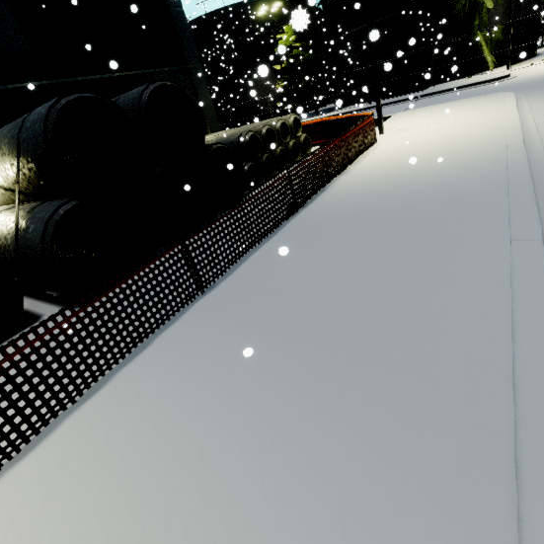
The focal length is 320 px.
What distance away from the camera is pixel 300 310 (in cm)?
413

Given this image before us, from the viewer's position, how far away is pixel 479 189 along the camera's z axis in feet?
19.3

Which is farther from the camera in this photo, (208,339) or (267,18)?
(267,18)

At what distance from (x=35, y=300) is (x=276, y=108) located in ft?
119

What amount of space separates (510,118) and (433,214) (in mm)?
7365

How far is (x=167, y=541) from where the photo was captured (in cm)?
229

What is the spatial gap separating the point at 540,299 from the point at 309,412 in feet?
8.47

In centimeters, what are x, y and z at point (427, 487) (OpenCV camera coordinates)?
(103, 141, 215)

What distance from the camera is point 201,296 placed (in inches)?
203

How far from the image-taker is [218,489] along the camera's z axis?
8.21 feet

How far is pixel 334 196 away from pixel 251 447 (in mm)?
6217

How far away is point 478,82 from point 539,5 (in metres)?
13.4

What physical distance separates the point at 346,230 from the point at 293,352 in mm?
3091

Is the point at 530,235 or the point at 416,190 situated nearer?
the point at 530,235

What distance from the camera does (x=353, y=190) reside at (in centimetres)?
774

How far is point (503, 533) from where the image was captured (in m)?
1.86

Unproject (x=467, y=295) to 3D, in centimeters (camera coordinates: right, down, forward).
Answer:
(220, 26, 356)

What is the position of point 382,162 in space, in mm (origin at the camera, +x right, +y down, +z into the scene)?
(3318, -3298, 9278)

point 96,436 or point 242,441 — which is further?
point 96,436

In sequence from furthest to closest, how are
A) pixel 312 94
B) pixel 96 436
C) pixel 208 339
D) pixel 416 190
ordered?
1. pixel 312 94
2. pixel 416 190
3. pixel 208 339
4. pixel 96 436

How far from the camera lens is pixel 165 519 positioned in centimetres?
242

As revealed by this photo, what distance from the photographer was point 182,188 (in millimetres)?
8757

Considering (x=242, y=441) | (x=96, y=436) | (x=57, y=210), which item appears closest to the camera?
(x=242, y=441)
